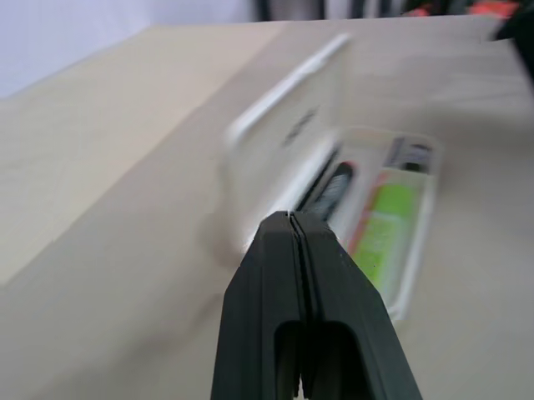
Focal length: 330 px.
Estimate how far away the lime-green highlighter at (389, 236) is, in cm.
18.7
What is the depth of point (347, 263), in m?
0.07
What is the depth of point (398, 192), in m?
0.22
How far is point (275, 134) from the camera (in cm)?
17.6
